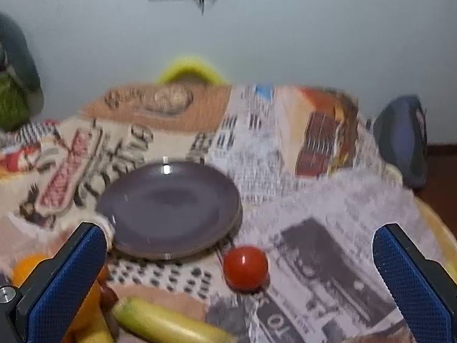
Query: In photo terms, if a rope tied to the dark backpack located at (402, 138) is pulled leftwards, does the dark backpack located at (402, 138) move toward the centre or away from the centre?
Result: Toward the centre.
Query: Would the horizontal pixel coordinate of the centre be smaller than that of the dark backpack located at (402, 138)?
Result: Yes.
